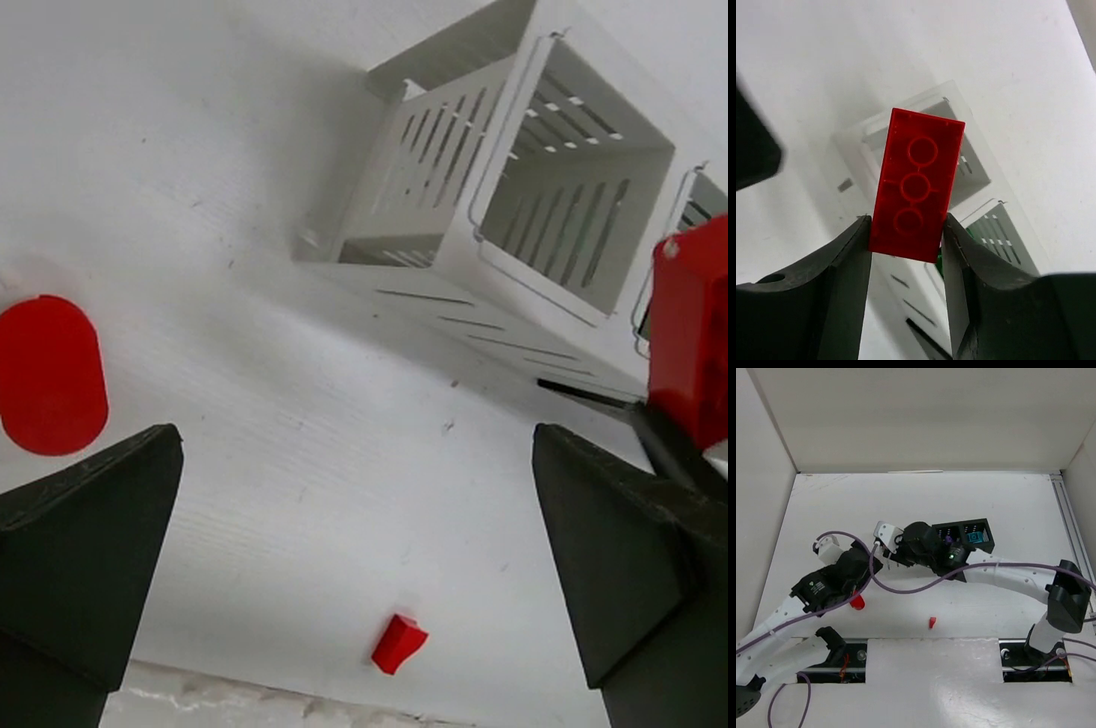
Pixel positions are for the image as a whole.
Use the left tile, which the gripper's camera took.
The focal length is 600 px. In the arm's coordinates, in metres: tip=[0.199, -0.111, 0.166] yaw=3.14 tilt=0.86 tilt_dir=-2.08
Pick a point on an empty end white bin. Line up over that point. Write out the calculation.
Empty end white bin: pixel (524, 167)
Going straight down, the gripper lands at: (202, 360)
Gap right in the image ≈ 0.160 m
Gap up in the image ≈ 0.095 m
Image right, in the arm's axes = (cos(yaw), sin(yaw)) = (cos(3.14), sin(3.14)) = (-1.000, 0.002)
Image up, in the arm's axes = (-sin(yaw), cos(yaw)) = (-0.002, -1.000)
Move = gap right × image right + gap up × image up = 0.160 × (-1.000, 0.002) + 0.095 × (-0.002, -1.000) = (-0.160, -0.095) m
New position = tip + move = (0.199, -0.111) + (-0.160, -0.095) = (0.039, -0.206) m
Distance to move = √((-0.160)² + (-0.095)²) = 0.186 m
Already lined up (within 0.02 m)? 0.186 ≥ 0.02, so no
